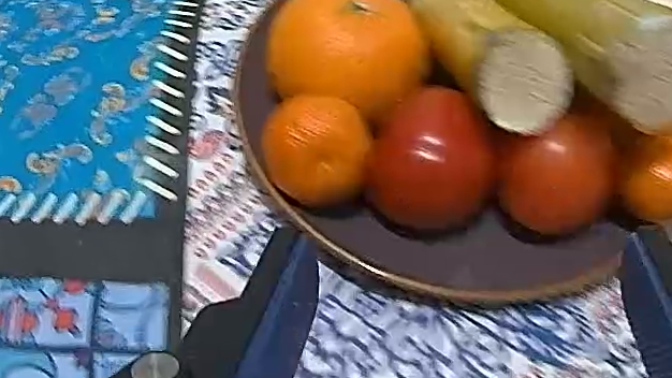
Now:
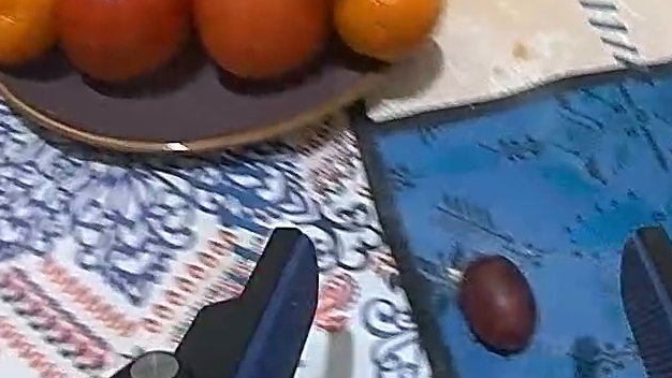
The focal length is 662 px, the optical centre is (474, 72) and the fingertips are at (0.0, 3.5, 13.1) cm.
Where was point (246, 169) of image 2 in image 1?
[541, 311]
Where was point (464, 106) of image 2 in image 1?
out of view
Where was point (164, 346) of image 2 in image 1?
out of view
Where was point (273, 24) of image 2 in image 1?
[578, 193]
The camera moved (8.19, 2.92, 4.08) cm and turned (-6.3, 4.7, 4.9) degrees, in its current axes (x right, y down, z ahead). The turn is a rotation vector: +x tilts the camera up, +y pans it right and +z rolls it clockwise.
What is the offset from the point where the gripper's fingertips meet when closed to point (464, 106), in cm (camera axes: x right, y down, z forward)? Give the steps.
In image 1: out of view, so can't triangulate
Depth: about 22.5 cm
Right of the camera = (x - centre x) * depth / focal length = (464 - 474) * 22.5 / 662 = -0.3 cm
Down from the camera = (y - centre y) * depth / focal length = (106 - 72) * 22.5 / 662 = 1.2 cm
From the fingertips = (right, down, depth) - fingertips = (-0.3, 1.2, 22.5) - (0.0, 3.5, 13.1) = (-0.3, -2.3, 9.4) cm
Between the fingers? no
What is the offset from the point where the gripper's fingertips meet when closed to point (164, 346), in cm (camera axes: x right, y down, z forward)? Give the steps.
In image 1: out of view, so can't triangulate
Depth: about 14.8 cm
Right of the camera: about -8.1 cm
Down from the camera: about 7.1 cm
From the fingertips = (right, down, depth) - fingertips = (-8.1, 7.1, 14.8) - (0.0, 3.5, 13.1) = (-8.1, 3.6, 1.7) cm
Between the fingers? no
